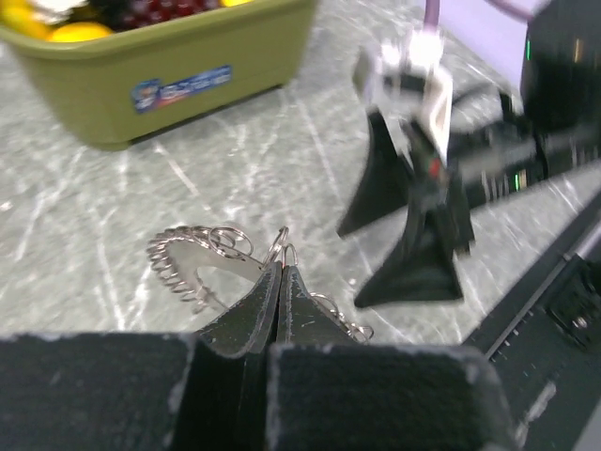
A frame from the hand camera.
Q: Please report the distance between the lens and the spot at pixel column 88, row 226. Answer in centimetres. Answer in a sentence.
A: In camera coordinates, the spot at pixel column 88, row 226 has a depth of 40.8 cm.
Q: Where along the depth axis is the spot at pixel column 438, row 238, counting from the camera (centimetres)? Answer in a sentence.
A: The spot at pixel column 438, row 238 lies at roughly 23.2 cm from the camera.
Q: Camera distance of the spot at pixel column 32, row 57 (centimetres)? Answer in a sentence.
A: In camera coordinates, the spot at pixel column 32, row 57 has a depth of 31.3 cm.
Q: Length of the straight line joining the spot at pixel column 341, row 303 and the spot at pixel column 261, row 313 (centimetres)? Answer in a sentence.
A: The spot at pixel column 341, row 303 and the spot at pixel column 261, row 313 are 34.2 cm apart.
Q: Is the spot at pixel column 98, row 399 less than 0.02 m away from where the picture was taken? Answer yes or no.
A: No.
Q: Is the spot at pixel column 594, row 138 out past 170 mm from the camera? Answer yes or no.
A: Yes.
